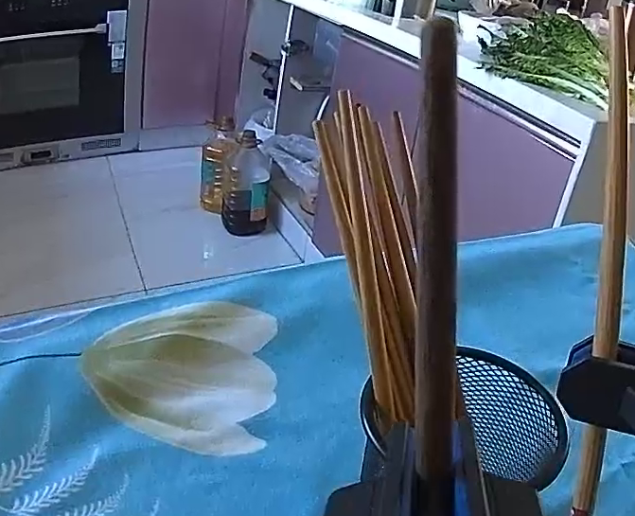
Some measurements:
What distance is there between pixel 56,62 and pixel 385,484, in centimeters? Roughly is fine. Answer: Approximately 239 centimeters.
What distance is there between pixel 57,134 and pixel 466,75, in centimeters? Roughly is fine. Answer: Approximately 185 centimeters.
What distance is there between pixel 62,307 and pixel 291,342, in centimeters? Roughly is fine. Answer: Approximately 135 centimeters.
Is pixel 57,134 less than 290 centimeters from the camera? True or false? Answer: True.
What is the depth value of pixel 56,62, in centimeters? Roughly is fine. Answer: Approximately 207 centimeters.
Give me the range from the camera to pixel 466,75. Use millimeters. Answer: Approximately 973 millimeters.
